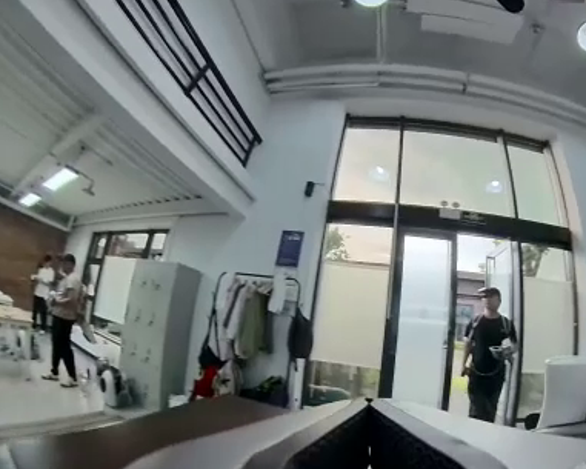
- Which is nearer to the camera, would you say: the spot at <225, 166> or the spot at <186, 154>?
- Closer: the spot at <186, 154>
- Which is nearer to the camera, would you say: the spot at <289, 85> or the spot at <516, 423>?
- Closer: the spot at <516, 423>
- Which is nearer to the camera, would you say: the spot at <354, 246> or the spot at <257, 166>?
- Closer: the spot at <354, 246>
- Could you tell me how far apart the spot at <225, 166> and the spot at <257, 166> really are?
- Straight line: 2.8 ft.
